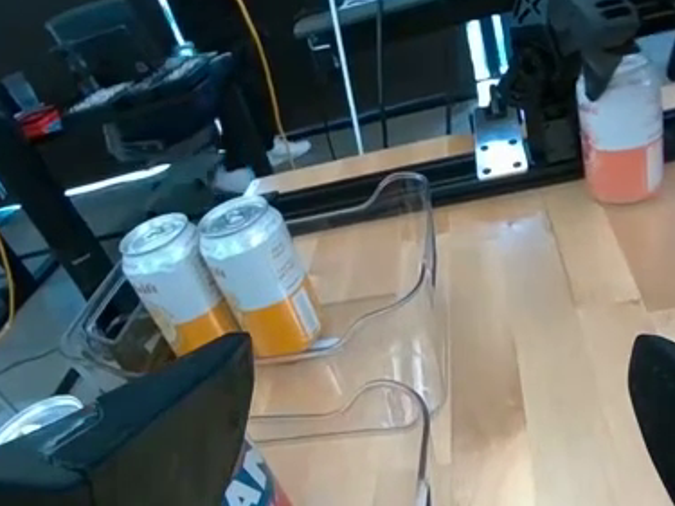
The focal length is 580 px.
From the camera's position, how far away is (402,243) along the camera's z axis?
0.574 m

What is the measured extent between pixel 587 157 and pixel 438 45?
2.583 m

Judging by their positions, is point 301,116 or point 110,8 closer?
point 110,8

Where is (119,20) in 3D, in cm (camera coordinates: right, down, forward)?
(-77.4, -82.8, 213.0)

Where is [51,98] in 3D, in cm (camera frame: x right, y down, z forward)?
(-113.0, -61.2, 237.4)

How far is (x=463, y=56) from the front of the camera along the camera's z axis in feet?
9.522

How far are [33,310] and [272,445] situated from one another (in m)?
2.575

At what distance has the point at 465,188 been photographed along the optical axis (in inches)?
23.39

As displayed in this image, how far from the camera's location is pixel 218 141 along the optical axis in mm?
2340

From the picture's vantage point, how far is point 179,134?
220.8 cm

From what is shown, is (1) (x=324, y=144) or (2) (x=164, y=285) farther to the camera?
(1) (x=324, y=144)

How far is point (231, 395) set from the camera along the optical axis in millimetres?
98

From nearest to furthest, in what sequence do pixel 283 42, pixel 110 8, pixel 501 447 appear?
pixel 501 447 → pixel 110 8 → pixel 283 42

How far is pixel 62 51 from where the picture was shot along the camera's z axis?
211.0cm

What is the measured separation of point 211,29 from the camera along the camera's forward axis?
2.691 metres

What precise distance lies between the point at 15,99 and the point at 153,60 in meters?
0.529

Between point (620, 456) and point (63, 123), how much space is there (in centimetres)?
204.9

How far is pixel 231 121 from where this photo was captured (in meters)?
2.262

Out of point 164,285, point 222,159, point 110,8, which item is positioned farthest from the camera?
point 222,159

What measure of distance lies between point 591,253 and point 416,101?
2696mm

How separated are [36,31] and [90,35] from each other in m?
1.233

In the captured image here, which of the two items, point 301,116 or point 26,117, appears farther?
point 301,116

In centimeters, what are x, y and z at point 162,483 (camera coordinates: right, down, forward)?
(-2.3, 3.0, 7.6)
